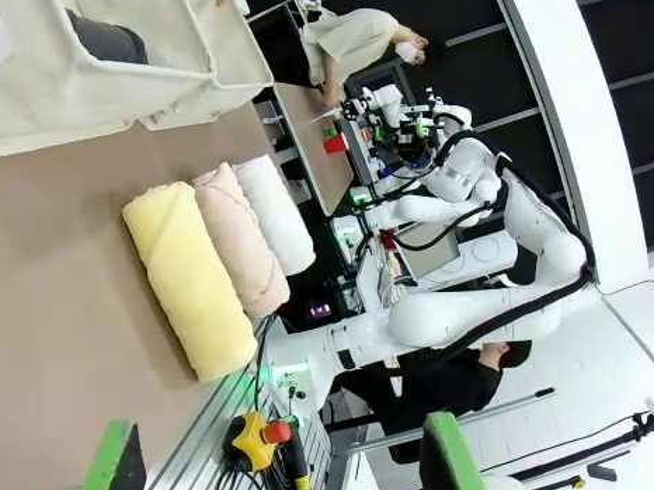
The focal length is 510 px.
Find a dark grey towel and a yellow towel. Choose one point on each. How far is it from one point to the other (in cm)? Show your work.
Dark grey towel: at (108, 40), depth ~ 45.5 cm
Yellow towel: at (190, 278), depth ~ 52.0 cm
Gap in the image plane ~ 25.5 cm
Depth gap = 52.0 - 45.5 = 6.5 cm
Distance = sqrt(gap in the image plane**2 + depth gap**2) = sqrt(25.5**2 + 6.5**2) = 26.3 cm
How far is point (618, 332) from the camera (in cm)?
326.5
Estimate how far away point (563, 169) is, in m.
3.825
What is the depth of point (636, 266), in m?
3.720
